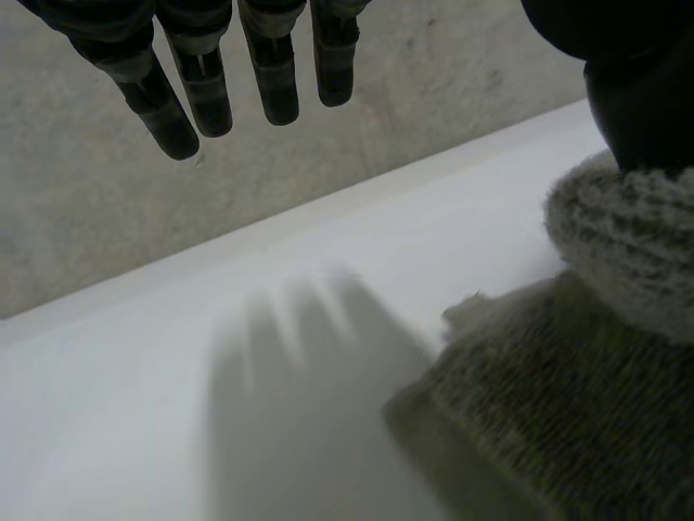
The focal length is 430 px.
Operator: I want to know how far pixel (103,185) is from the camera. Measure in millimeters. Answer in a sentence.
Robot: The depth of pixel (103,185) is 509mm.
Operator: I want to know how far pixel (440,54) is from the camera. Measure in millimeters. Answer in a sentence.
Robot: The depth of pixel (440,54) is 575mm.
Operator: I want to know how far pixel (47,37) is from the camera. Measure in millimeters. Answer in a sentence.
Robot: The depth of pixel (47,37) is 458mm.
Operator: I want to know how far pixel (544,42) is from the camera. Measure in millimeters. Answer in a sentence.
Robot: The depth of pixel (544,42) is 608mm.
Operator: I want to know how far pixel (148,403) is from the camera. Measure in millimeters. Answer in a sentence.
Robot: The depth of pixel (148,403) is 239mm.
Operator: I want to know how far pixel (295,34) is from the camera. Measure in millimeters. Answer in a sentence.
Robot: The depth of pixel (295,34) is 522mm.
